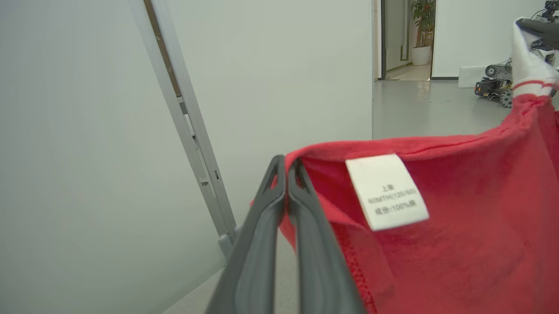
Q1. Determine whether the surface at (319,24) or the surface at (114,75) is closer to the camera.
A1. surface at (114,75)

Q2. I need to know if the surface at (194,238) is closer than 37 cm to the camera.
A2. no

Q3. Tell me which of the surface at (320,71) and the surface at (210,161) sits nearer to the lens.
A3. surface at (210,161)

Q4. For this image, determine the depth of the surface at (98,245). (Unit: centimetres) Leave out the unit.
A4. 57.1

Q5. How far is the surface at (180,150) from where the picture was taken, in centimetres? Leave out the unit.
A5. 65.7

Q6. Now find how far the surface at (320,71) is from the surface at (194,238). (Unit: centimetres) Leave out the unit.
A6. 84.7

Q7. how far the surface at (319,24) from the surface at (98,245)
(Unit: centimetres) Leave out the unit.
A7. 109.3

